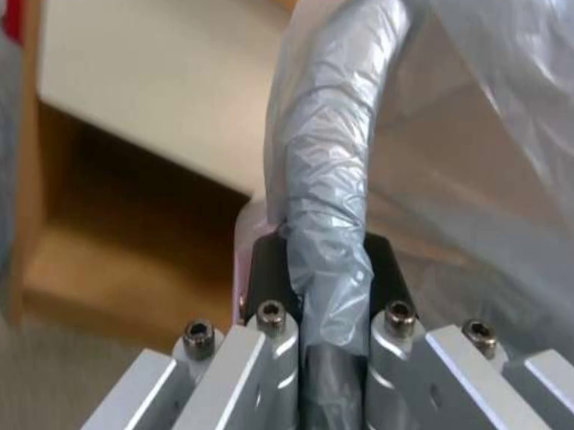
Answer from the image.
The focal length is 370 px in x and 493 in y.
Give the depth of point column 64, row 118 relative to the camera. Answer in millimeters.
Roughly 426 millimeters from the viewpoint.
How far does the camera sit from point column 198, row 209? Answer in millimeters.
It's 648 millimeters away.
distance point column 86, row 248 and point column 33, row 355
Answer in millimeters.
Close to 115 millimeters.
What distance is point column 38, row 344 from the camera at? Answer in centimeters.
Maybe 45.4 centimeters.
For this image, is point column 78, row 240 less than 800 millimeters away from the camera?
Yes.
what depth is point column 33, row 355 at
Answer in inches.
Depth: 17.5 inches.
